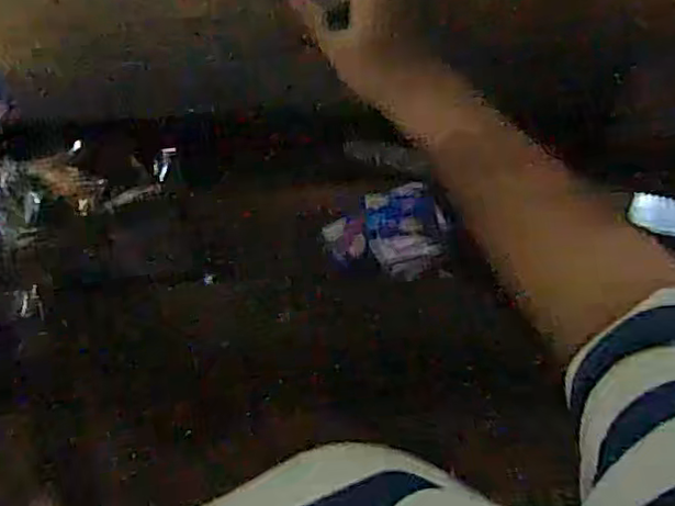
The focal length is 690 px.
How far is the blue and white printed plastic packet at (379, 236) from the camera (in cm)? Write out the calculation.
Opposite edges: (321, 229), (454, 229)
Real size ≈ 11.1 cm
Size in the image = 454 − 321 = 133 px
Depth = focal length × real size / size in the image = 690 × 11.1 / 133 = 57.6 cm
